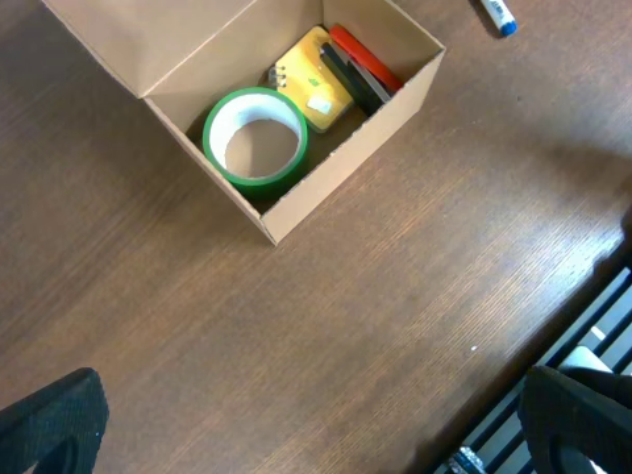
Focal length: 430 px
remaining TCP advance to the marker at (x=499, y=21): 15.8 in
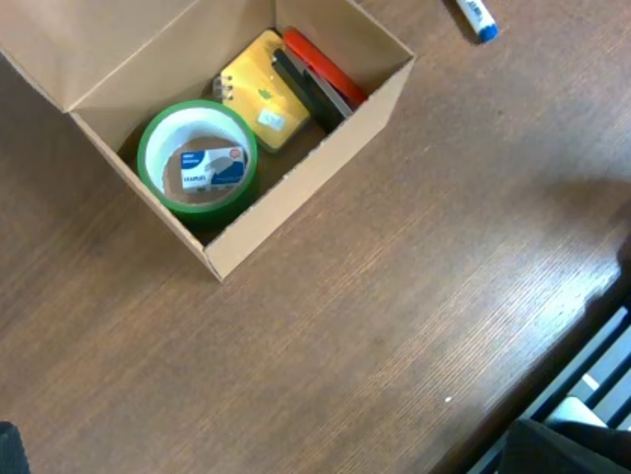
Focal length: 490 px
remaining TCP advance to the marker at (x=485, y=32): 15.6 in
